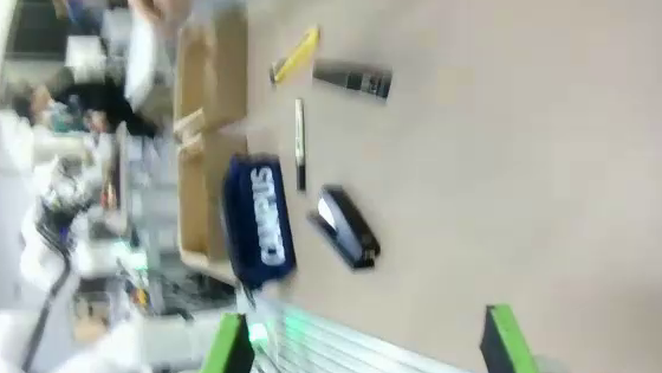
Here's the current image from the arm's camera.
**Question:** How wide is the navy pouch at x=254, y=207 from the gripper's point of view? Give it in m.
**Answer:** 0.102 m

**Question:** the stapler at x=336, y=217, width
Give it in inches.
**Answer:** 2.0 in

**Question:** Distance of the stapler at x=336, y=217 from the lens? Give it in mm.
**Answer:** 518 mm

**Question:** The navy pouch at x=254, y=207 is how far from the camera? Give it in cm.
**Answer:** 65.9 cm

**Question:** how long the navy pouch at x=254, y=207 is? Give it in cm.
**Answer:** 20.2 cm

